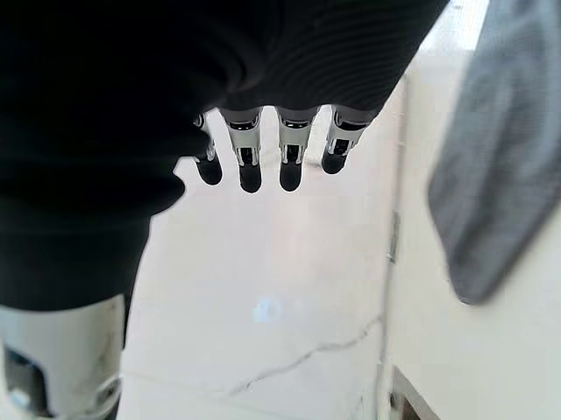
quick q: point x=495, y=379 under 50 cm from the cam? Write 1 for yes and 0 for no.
1

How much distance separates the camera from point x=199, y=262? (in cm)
Around 65.4 cm.

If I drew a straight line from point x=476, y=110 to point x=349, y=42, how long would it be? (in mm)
~290 mm

